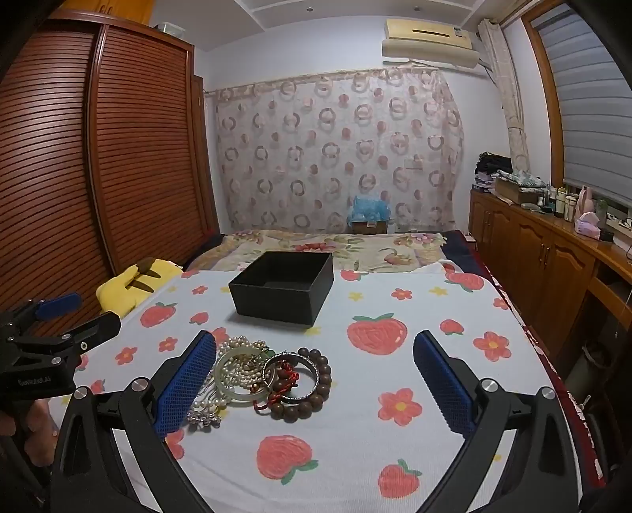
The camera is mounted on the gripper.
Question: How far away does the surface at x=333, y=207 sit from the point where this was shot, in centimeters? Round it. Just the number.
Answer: 219

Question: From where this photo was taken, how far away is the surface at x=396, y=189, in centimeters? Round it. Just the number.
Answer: 201

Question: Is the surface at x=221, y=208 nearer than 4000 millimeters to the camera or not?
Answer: Yes

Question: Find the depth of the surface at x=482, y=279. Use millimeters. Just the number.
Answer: 381

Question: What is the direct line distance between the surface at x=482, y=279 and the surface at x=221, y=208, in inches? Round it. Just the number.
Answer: 96

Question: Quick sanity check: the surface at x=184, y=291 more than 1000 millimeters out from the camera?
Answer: No

